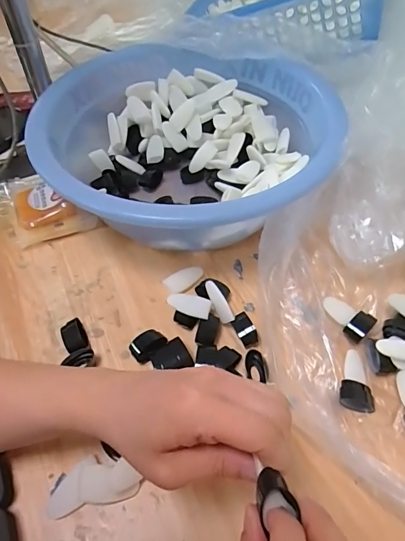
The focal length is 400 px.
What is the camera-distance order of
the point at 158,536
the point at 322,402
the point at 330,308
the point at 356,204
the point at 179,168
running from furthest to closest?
1. the point at 179,168
2. the point at 356,204
3. the point at 330,308
4. the point at 322,402
5. the point at 158,536

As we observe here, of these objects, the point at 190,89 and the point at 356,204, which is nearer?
the point at 356,204

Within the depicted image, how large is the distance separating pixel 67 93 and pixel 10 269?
0.233m

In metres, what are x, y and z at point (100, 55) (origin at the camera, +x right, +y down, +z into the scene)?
(-0.144, -0.304, 0.558)

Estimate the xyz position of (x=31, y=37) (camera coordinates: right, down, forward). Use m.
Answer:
(-0.205, -0.280, 0.473)

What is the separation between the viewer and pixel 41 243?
1.540 ft

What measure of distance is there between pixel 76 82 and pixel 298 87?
28.4cm

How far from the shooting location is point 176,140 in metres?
0.548

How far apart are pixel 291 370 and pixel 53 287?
26.5 cm

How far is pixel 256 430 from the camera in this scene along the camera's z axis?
0.662ft

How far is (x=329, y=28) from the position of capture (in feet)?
1.727

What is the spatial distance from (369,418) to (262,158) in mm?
327

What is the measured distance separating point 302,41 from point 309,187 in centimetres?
30.0

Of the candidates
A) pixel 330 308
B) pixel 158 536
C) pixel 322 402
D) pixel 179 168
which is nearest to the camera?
pixel 158 536

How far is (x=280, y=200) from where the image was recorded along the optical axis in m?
0.358

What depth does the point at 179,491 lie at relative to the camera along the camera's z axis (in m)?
0.308

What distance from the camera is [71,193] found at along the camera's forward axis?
0.366 meters

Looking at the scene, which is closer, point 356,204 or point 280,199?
point 280,199

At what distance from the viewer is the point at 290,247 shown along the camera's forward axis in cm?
39.0

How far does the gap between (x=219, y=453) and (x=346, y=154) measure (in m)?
0.299

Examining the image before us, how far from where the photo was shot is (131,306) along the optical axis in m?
0.418

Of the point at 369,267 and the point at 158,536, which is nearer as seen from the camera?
the point at 158,536

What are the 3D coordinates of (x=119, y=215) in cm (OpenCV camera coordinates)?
(-7.3, -4.9, 35.0)
